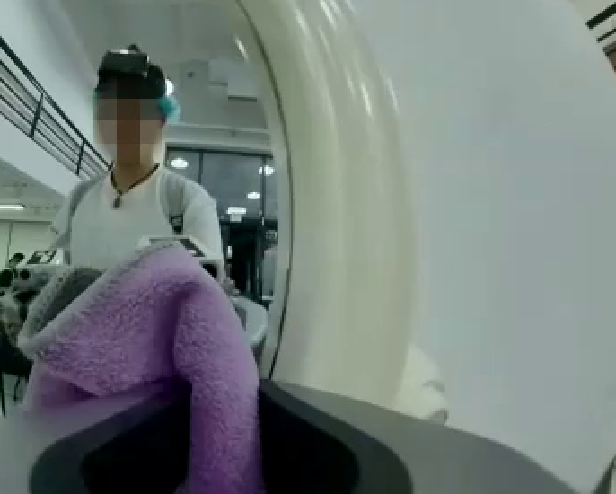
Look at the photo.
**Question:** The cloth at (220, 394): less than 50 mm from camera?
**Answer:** no

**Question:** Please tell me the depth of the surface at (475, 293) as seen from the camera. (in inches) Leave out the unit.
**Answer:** 5.5

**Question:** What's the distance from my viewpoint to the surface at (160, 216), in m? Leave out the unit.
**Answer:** 0.541

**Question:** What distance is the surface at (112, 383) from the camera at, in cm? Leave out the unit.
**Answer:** 7.5

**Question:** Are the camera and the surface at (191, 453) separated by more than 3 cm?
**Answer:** yes

